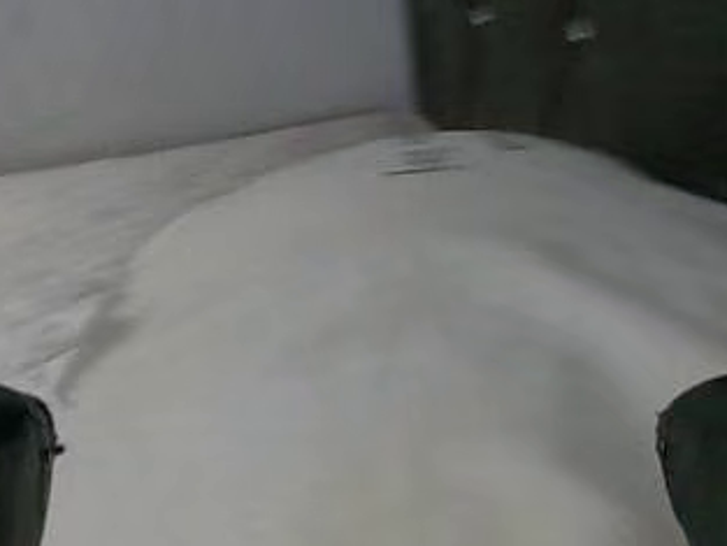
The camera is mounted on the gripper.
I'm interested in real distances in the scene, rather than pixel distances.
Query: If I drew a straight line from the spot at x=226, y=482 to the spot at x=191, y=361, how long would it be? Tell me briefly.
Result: ~6.3 cm
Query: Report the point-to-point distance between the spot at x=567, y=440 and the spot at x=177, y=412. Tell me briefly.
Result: Straight line: 10.8 cm.
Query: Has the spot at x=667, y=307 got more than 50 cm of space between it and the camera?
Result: No
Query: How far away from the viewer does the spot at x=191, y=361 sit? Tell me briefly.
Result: Close to 28.3 cm.
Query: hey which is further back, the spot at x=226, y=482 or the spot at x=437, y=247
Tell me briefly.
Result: Farther: the spot at x=437, y=247
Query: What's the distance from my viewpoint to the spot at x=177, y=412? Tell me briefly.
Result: 25.7 cm from the camera.
